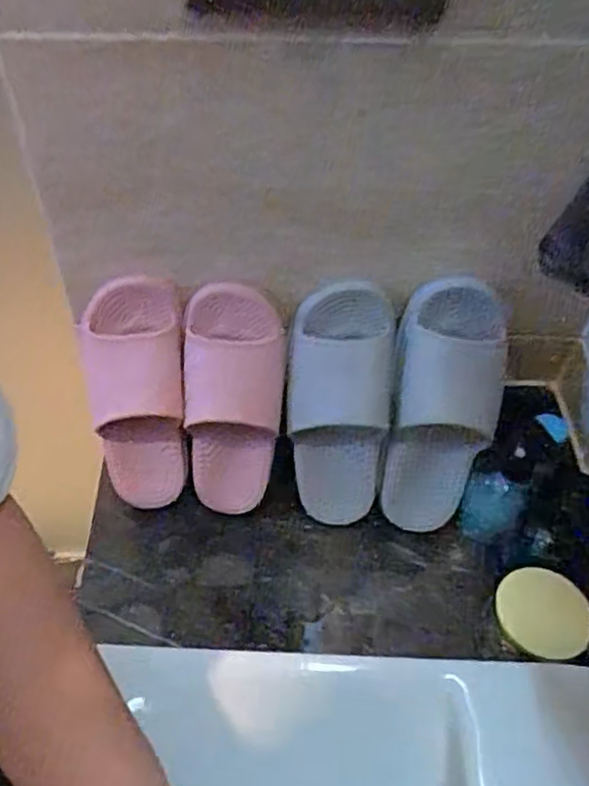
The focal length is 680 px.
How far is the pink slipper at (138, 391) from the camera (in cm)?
69.7
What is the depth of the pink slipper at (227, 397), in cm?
69.2
